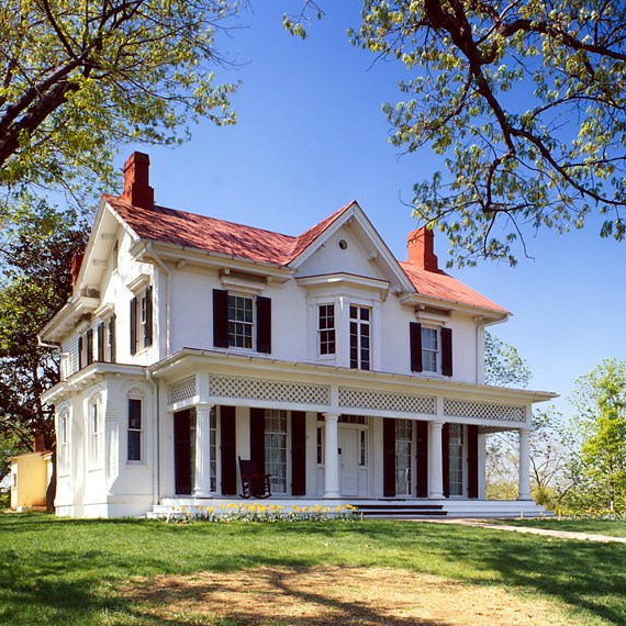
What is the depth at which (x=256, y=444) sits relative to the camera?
2004 cm

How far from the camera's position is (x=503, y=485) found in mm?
50232

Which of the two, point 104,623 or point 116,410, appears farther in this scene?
point 116,410

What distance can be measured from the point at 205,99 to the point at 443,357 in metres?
13.7

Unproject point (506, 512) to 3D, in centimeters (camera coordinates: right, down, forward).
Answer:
(553, 569, 2209)

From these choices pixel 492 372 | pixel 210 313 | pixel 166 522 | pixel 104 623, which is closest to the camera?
pixel 104 623

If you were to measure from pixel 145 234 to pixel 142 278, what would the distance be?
4.95 ft

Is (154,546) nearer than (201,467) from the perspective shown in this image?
Yes

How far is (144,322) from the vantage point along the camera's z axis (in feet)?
66.3

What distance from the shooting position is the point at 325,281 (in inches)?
851

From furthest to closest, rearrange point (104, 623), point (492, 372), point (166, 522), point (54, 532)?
point (492, 372)
point (166, 522)
point (54, 532)
point (104, 623)

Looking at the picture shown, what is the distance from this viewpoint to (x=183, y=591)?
26.2 ft

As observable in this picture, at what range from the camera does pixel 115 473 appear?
1829 cm

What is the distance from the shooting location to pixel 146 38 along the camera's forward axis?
43.5ft

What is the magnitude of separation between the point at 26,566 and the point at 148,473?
932 centimetres

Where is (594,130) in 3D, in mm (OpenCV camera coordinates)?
(3760, -2440, 10390)

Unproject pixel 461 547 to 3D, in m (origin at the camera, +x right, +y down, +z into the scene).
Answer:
(2.26, 3.57, 11.76)

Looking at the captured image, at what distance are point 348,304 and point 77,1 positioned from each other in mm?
11241

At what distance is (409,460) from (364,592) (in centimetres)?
1571

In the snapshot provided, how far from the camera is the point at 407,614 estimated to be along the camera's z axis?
23.5 feet

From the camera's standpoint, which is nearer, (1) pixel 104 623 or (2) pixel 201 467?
(1) pixel 104 623

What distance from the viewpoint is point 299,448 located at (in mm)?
20811

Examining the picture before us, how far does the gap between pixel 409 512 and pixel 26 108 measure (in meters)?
13.2
